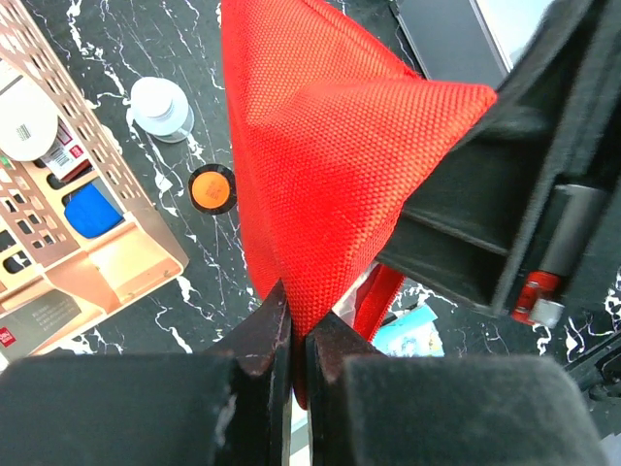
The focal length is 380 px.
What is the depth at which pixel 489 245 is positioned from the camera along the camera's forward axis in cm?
12.6

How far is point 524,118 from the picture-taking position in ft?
0.363

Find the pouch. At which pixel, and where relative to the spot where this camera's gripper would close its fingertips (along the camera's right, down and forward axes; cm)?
(320, 146), offset (0.7, -4.4, -4.4)

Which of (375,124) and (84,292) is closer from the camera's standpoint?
(375,124)

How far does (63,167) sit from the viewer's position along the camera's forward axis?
0.348 metres

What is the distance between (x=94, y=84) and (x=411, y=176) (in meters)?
0.374

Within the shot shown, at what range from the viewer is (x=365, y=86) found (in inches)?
4.28

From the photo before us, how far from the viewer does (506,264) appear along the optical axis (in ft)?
0.400

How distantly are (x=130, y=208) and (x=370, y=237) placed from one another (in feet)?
0.865

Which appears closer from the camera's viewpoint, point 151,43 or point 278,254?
point 278,254

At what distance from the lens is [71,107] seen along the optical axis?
12.74 inches

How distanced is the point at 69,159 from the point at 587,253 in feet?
1.278

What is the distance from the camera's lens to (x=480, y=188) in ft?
0.423

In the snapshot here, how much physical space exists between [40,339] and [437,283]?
0.976 ft

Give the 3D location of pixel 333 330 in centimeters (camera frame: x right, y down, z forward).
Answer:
(0.7, 2.2, 9.0)

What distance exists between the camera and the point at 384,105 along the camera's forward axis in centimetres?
10.3

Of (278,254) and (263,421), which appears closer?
(263,421)

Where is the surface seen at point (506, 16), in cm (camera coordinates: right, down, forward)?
(22.2, -24.1, 41.2)
